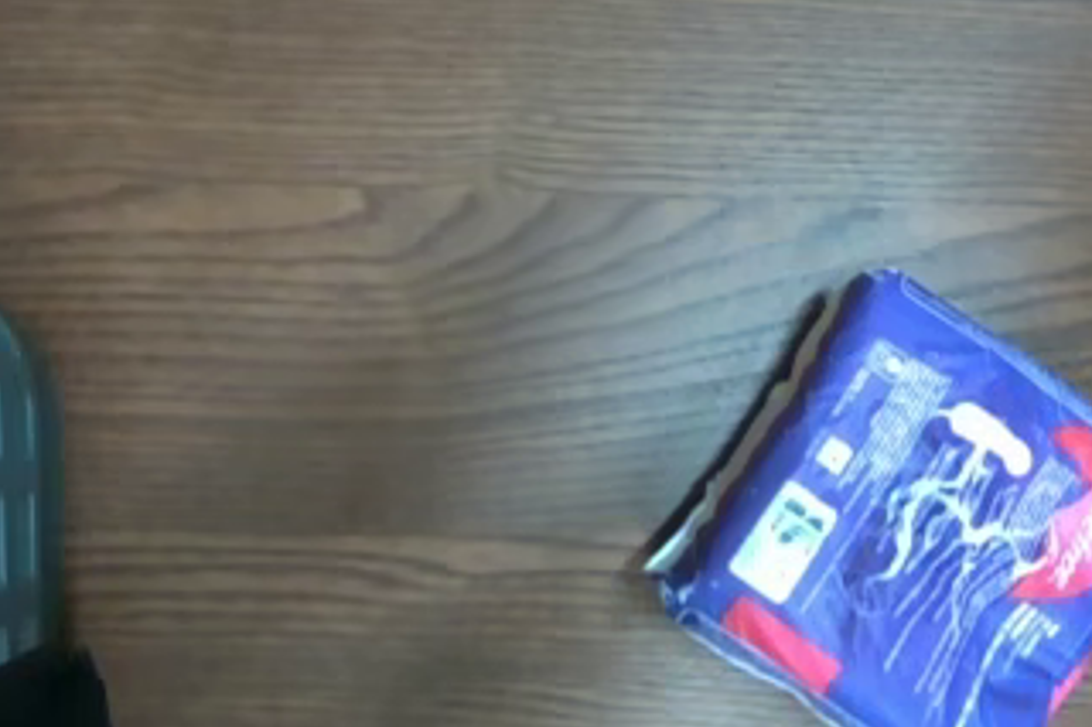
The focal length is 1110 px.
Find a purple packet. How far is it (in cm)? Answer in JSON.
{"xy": [906, 561], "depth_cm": 33.7}
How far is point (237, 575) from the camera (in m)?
0.38
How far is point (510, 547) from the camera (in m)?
0.39
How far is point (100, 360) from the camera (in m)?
0.39
